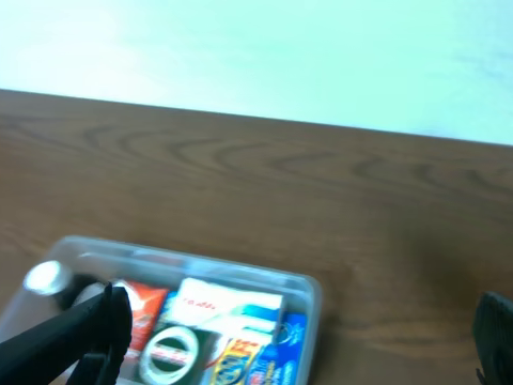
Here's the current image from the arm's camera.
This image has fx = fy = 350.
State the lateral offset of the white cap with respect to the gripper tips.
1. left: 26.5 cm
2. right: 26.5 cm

1. left: 26.5 cm

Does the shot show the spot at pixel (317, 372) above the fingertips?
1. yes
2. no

2. no

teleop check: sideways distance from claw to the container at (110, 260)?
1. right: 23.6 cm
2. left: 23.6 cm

2. left: 23.6 cm

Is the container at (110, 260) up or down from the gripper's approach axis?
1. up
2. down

2. down

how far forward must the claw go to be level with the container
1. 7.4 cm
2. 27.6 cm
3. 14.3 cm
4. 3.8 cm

2. 27.6 cm

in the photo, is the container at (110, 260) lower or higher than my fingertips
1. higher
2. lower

1. higher

